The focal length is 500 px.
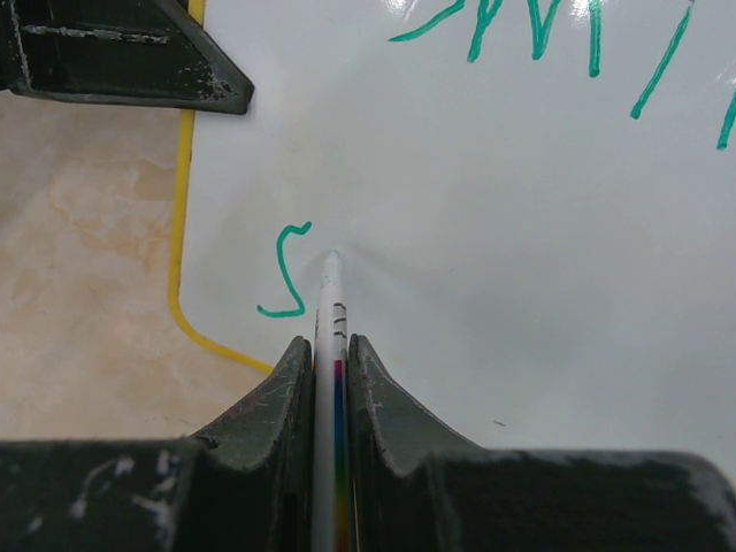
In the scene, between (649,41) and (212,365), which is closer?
(649,41)

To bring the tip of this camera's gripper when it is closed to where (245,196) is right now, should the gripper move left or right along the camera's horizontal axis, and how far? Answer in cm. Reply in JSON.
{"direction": "left", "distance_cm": 4.4}

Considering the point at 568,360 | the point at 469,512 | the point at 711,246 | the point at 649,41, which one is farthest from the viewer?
the point at 568,360

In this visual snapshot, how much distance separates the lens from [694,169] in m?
0.170

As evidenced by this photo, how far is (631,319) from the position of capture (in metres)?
0.202

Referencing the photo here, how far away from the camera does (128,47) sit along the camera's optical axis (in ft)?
0.587

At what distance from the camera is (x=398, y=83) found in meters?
0.180

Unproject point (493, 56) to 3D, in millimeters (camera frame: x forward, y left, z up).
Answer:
(168, -42, 74)

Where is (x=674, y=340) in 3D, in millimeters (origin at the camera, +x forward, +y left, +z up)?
(202, -122, -26)

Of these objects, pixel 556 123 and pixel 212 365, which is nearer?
pixel 556 123

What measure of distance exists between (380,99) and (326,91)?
21mm

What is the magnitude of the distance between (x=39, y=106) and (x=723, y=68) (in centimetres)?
38.3

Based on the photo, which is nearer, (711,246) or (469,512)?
(469,512)

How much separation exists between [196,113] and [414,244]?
0.107 meters

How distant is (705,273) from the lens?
0.186 meters

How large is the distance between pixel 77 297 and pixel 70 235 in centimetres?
4.2

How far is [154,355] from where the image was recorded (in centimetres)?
28.1

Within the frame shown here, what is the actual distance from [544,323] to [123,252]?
24.5 cm

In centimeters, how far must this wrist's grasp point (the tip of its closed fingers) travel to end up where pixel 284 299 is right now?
9.9

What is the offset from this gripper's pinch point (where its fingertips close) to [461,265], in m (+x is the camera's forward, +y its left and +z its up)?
(0.061, -0.049, 0.026)

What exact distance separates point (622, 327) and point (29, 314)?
0.313m

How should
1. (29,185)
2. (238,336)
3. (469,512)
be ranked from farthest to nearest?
1. (29,185)
2. (238,336)
3. (469,512)

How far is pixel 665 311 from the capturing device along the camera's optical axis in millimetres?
197

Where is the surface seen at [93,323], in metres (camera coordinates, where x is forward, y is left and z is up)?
(0.284, 0.161, -0.028)

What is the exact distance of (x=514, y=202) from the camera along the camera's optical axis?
0.626 feet

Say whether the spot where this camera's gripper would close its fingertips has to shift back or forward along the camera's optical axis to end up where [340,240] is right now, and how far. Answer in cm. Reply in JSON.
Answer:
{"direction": "forward", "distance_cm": 7.0}

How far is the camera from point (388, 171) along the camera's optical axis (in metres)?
0.197
